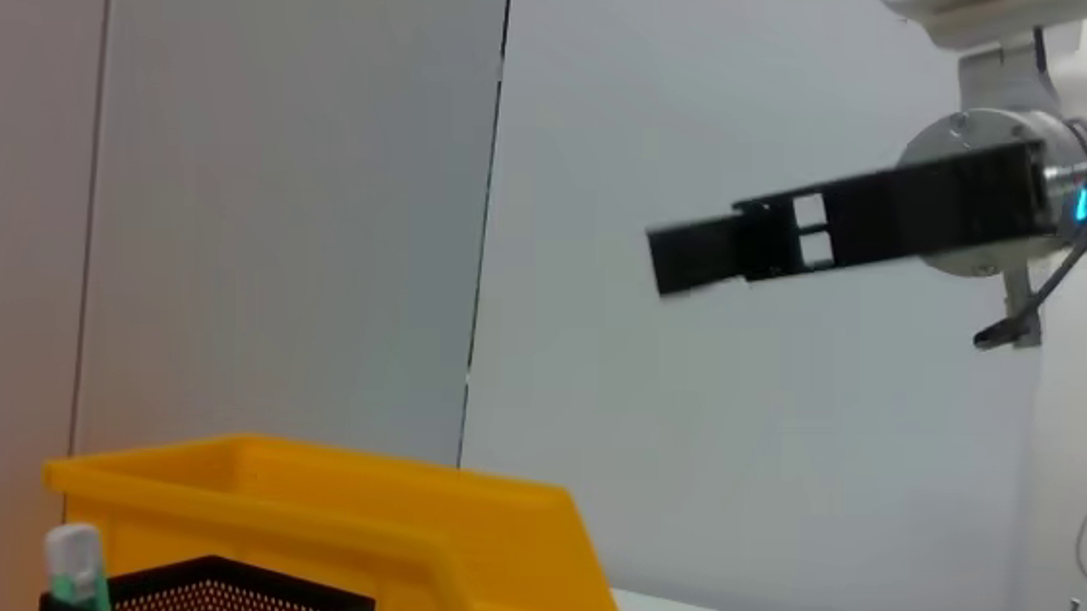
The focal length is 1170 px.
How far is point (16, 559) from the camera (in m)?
0.53
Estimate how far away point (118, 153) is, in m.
0.55
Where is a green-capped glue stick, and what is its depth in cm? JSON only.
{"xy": [72, 561], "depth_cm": 34.9}
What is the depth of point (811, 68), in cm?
82.4
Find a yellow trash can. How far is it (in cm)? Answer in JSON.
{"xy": [399, 536], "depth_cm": 42.8}
